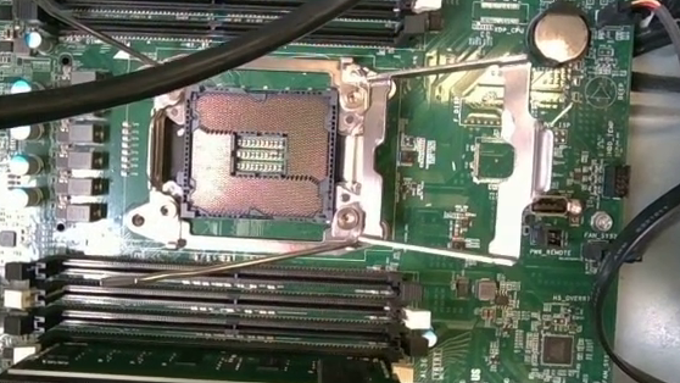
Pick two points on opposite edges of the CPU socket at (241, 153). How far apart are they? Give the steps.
Real span ~ 8.7 cm
Edges: (149, 150), (373, 158)
Apparent span = sqrt((373 - 149)**2 + (158 - 150)**2) = 224 px
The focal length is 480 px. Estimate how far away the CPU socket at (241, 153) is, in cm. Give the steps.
Distance = focal length * real span / apparent span = 480 * 8.7 / 224 = 18.6 cm
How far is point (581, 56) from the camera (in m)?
0.183
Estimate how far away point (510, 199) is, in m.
0.141
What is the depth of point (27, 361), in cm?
17.1
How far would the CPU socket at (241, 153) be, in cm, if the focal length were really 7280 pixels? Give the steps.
Distance = focal length * real span / apparent span = 7280 * 8.7 / 224 = 282.7 cm
